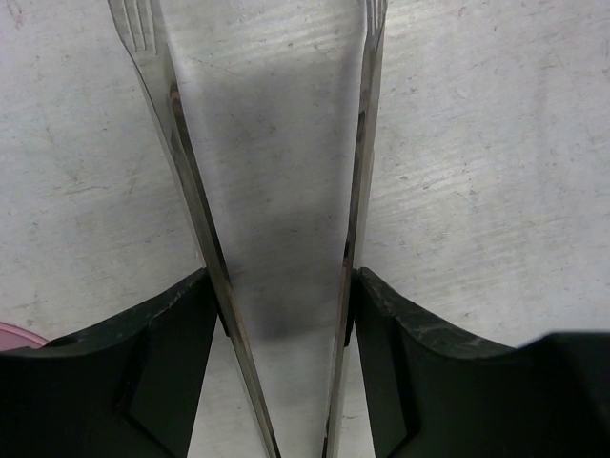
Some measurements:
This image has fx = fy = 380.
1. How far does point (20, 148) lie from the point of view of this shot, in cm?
13.4 centimetres
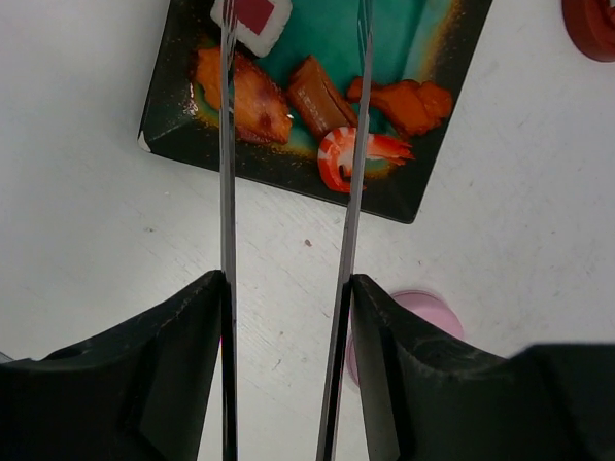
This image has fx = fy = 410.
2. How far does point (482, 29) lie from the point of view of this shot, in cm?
29.2 centimetres
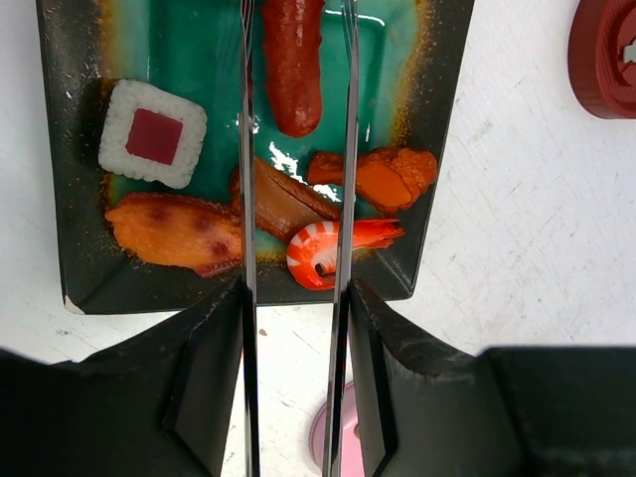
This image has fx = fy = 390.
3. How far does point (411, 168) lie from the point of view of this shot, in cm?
21.3 centimetres
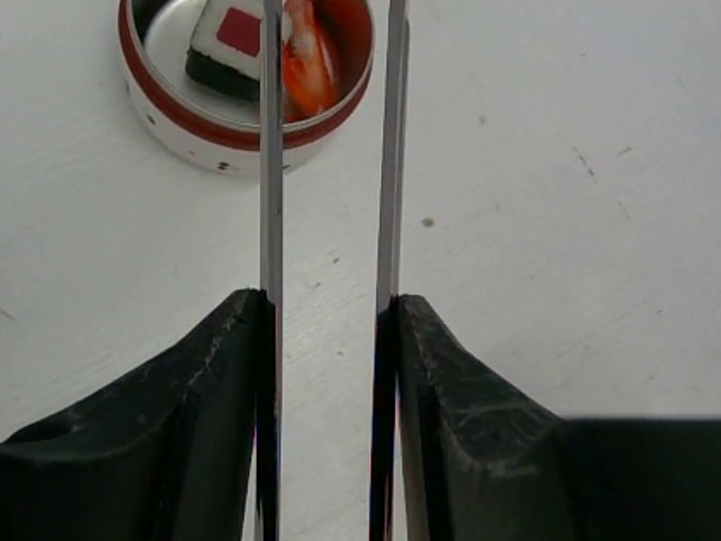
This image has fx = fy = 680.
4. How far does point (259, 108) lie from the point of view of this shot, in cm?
32.9 centimetres
